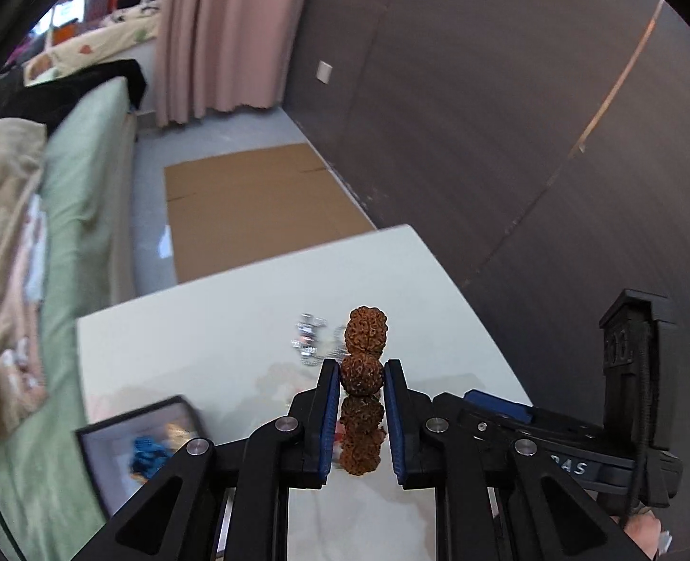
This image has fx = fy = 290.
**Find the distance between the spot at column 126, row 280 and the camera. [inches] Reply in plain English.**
The range from the camera to the spot at column 126, row 280 is 20.9in.

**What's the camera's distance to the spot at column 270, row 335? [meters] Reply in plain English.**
In camera coordinates, the spot at column 270, row 335 has a depth of 0.273m.

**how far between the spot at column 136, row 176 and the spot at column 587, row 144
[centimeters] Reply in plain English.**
The Euclidean distance from the spot at column 136, row 176 to the spot at column 587, row 144 measures 147.8cm.

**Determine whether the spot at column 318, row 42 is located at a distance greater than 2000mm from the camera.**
no

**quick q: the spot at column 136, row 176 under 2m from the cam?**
yes

